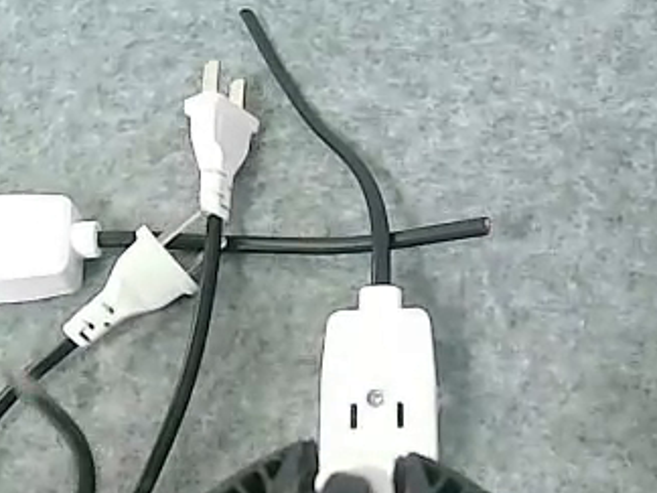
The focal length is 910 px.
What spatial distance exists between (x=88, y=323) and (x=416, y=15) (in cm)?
14.6

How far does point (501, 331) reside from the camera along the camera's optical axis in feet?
0.831

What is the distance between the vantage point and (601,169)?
0.268 metres

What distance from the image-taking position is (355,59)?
1.016 feet

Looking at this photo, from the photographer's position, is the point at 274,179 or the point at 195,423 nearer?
the point at 195,423

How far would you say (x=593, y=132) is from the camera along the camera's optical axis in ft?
0.899

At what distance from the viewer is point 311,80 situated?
311mm

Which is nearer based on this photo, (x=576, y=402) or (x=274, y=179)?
(x=576, y=402)

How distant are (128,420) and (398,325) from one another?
8.8cm

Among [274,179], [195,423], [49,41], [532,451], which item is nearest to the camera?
[532,451]

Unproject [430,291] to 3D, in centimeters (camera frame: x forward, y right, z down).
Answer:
(26.5, 3.0, 1.3)

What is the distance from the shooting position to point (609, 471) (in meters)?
0.229

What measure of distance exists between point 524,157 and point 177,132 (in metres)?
0.117

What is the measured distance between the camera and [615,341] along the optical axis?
24.4 cm

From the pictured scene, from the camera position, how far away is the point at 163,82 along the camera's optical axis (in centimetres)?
32.7

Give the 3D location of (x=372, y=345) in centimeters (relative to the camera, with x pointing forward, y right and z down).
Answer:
(23.9, 1.1, 2.6)

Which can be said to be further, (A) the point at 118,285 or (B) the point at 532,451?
(A) the point at 118,285

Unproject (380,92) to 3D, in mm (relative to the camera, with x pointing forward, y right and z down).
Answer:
(301, 17, -50)

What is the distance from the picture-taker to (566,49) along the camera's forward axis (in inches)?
11.41

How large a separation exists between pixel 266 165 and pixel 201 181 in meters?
0.024

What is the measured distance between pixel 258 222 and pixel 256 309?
0.030 m

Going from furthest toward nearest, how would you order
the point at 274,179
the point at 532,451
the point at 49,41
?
the point at 49,41 → the point at 274,179 → the point at 532,451

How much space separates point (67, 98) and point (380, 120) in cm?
11.4
